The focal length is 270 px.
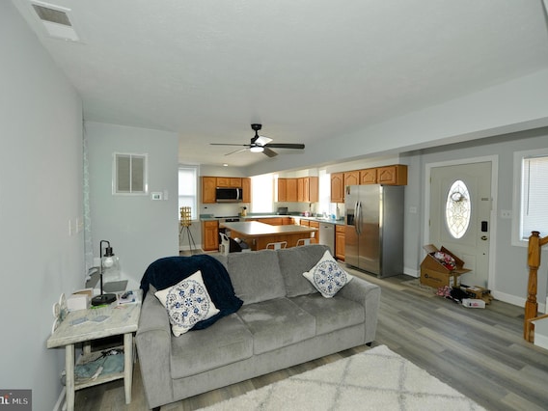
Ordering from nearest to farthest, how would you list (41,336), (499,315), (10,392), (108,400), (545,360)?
(10,392)
(41,336)
(108,400)
(545,360)
(499,315)

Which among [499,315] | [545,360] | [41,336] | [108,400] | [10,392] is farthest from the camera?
[499,315]

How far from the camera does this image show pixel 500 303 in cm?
389

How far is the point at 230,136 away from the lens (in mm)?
4551

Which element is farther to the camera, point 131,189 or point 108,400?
point 131,189

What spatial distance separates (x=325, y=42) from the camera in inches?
71.0

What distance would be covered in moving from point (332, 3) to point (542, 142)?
151 inches

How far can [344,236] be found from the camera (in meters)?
6.07

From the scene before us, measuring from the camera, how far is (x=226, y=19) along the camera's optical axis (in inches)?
61.8

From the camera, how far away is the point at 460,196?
4.50m

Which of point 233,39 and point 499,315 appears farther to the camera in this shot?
point 499,315

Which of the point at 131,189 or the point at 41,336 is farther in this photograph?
the point at 131,189

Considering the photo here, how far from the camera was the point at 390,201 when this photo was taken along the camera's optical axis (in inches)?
203

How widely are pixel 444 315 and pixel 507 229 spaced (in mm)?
1651

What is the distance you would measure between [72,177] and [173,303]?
155 cm

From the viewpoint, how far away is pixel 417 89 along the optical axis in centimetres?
259

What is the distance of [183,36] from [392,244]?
487cm

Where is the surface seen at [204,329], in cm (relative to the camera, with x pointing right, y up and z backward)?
(-58, -103, -222)

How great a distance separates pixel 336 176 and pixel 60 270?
18.7ft

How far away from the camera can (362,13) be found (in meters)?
1.51

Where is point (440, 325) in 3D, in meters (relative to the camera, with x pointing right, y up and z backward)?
(2.01, -1.45, -3.24)

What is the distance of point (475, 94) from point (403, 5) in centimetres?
177

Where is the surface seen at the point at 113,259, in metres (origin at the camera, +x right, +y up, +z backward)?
(-1.42, -0.48, -2.38)
